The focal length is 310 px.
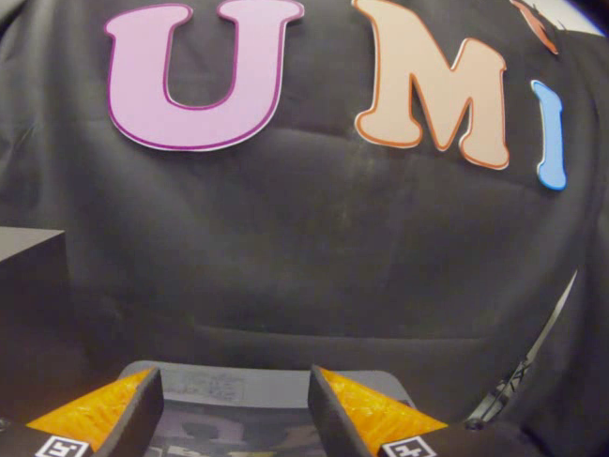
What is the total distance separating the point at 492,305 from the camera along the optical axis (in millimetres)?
553

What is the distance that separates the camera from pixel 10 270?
134 millimetres

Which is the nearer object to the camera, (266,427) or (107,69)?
(266,427)

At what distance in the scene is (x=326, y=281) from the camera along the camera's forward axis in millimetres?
479

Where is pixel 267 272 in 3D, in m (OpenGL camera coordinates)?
(-0.056, -0.078, -0.466)

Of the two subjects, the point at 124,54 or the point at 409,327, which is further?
the point at 409,327

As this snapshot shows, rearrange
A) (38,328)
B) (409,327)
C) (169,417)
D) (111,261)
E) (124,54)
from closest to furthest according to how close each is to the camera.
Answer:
(38,328) < (169,417) < (124,54) < (111,261) < (409,327)

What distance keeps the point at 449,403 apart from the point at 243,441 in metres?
0.70

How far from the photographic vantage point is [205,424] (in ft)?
0.79

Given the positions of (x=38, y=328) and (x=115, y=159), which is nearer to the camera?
(x=38, y=328)

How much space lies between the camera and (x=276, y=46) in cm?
35.5

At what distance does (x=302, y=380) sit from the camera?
0.34 meters

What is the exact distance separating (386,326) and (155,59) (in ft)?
2.07

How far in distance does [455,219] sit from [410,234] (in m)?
0.09

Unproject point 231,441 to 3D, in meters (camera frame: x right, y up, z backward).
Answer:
(-0.060, -0.238, -0.225)

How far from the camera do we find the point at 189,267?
1.491ft

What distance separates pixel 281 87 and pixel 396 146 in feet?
0.59

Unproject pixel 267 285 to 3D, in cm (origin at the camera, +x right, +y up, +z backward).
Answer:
(-5.6, -10.3, -47.2)

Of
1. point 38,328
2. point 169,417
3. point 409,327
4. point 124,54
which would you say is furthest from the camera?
point 409,327

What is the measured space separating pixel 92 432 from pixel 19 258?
167 millimetres

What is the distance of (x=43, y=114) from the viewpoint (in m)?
0.34

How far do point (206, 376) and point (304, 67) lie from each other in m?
0.48

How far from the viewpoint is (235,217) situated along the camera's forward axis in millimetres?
438
